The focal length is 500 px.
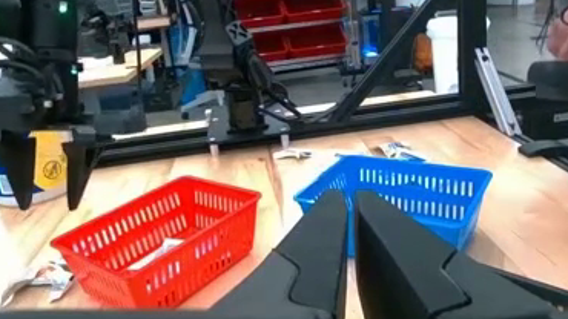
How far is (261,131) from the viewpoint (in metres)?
0.780

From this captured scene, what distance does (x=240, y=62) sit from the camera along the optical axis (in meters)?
0.708

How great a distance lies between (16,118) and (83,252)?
129 millimetres

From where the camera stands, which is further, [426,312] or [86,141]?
[86,141]

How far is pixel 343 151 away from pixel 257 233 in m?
0.245

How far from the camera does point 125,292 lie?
1.258 feet

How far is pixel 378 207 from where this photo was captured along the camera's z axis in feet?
0.308

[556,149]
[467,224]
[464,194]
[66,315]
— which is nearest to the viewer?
[66,315]

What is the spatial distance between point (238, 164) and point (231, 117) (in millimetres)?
96

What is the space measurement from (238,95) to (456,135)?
1.082ft

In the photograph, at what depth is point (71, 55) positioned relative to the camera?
0.465m

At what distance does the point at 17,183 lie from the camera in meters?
0.495

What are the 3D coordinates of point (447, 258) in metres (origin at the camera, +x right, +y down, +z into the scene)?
(0.024, 0.014, 0.073)

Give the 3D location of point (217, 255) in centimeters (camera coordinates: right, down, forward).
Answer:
(-5.6, 8.1, 43.2)

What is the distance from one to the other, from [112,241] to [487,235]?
34.6 cm

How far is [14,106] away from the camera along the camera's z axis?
16.68 inches

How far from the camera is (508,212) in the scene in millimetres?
492

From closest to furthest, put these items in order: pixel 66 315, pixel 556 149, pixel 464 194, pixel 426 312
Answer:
pixel 66 315 → pixel 426 312 → pixel 464 194 → pixel 556 149

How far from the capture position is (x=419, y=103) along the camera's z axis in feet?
2.679

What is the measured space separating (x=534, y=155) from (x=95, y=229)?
51.9 cm

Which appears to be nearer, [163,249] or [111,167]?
[163,249]

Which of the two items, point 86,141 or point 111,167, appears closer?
point 86,141

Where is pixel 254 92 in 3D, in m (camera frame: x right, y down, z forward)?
(-0.045, -0.102, 0.752)
